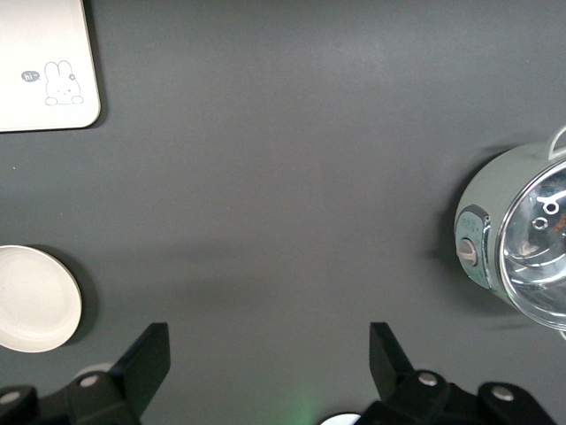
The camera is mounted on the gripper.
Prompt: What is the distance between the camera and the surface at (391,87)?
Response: Roughly 51.9 centimeters from the viewpoint.

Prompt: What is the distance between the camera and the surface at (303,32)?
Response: Roughly 50.3 centimeters from the viewpoint.

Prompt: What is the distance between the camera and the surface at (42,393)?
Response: Roughly 65.7 centimeters from the viewpoint.

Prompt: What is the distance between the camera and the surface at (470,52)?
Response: Roughly 50.6 centimeters from the viewpoint.

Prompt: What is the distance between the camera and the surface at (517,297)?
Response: Roughly 44.5 centimeters from the viewpoint.

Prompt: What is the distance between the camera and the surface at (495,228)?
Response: Roughly 43.5 centimeters from the viewpoint.

